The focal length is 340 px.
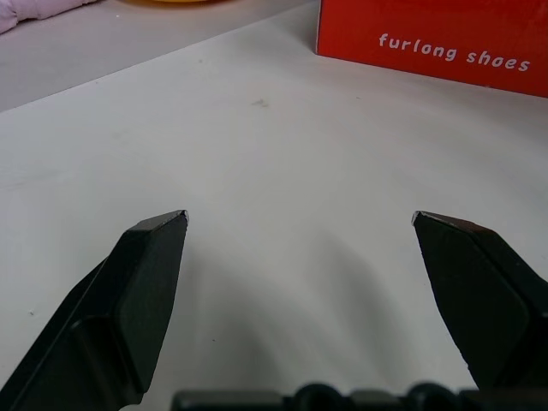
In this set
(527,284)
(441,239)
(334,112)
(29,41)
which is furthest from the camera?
(29,41)

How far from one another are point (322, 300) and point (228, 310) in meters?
0.037

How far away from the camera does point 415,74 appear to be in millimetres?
248

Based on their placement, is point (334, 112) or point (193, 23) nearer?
point (334, 112)

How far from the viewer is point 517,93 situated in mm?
231

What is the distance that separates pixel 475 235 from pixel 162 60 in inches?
10.06

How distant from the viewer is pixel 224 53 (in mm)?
267

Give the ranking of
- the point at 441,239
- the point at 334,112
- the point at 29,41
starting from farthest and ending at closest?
1. the point at 29,41
2. the point at 334,112
3. the point at 441,239

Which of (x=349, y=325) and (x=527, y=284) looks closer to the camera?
(x=527, y=284)

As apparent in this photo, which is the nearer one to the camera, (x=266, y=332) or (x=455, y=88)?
(x=266, y=332)

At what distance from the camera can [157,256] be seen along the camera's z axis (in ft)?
0.253

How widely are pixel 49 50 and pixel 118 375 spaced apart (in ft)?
0.993

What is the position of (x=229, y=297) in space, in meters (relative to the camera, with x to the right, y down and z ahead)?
(-0.017, 0.036, 0.131)

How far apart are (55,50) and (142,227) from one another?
0.893 ft

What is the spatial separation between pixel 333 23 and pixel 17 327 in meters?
0.260

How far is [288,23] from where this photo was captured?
1.005ft

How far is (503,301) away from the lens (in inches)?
2.53

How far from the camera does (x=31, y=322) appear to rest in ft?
0.401

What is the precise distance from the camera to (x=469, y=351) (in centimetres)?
7.4

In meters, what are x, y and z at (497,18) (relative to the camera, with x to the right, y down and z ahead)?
(0.143, -0.120, 0.212)

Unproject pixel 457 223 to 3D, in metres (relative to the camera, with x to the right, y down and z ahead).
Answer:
(0.048, 0.005, 0.087)

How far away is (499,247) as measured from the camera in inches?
2.82

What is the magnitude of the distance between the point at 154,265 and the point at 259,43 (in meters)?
0.253
